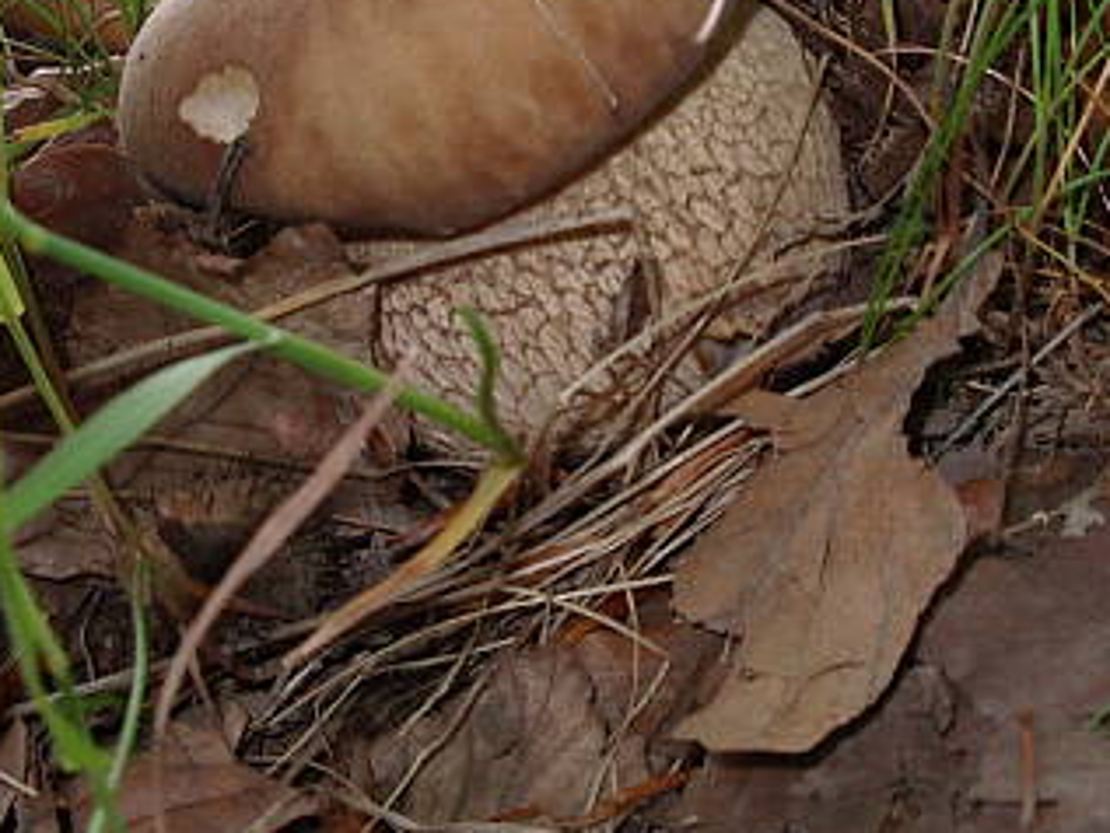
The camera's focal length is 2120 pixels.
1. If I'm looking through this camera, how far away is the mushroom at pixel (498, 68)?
30.1 cm, roughly.
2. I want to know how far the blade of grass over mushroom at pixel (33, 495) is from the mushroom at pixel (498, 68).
My estimate is 10.7 cm.
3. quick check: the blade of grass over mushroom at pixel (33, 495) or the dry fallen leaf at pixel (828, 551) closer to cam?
the blade of grass over mushroom
